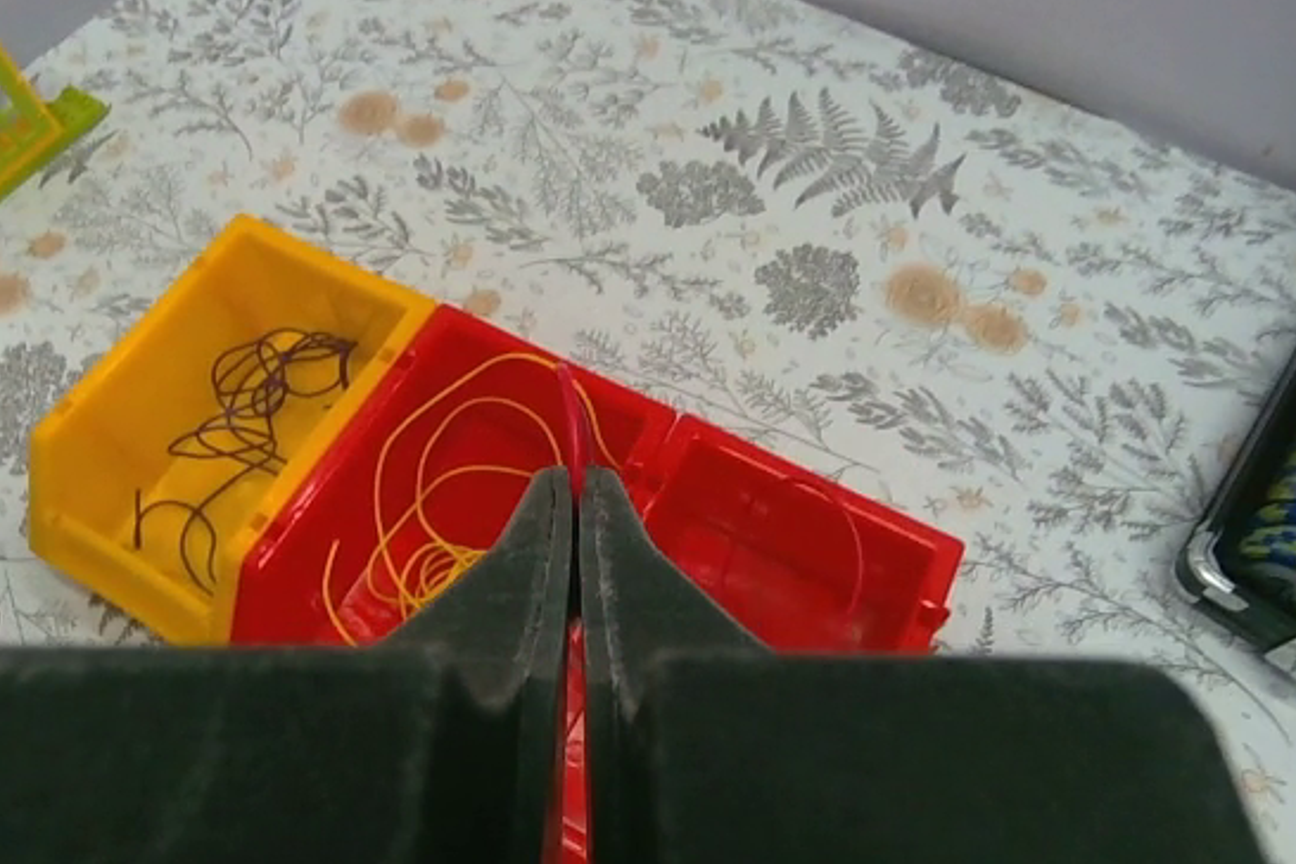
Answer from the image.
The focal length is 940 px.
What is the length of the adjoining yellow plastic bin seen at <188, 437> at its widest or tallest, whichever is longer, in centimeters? 18.0 centimeters.
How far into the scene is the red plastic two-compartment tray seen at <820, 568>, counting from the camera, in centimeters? 40.3 centimeters.
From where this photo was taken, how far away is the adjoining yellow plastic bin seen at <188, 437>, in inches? 18.6 inches.
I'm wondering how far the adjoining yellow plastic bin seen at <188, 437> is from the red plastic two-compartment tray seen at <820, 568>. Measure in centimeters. 31.5 centimeters.
